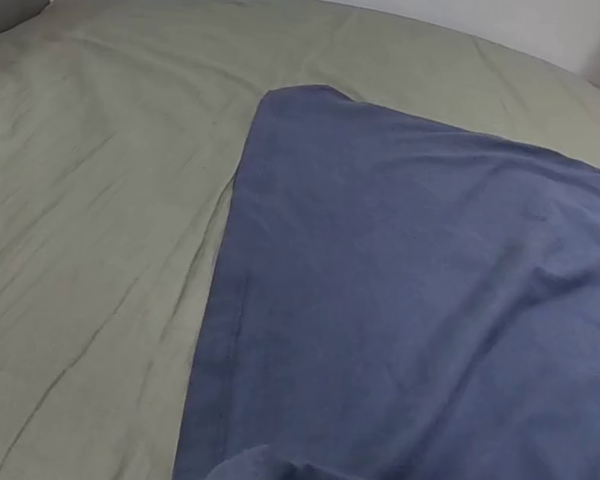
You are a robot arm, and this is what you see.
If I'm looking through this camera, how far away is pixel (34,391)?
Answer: 6.6 in
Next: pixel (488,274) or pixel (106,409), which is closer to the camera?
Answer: pixel (106,409)
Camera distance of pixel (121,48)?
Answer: 20.8 in
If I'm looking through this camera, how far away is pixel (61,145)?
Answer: 12.9 in
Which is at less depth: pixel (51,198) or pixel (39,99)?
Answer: pixel (51,198)
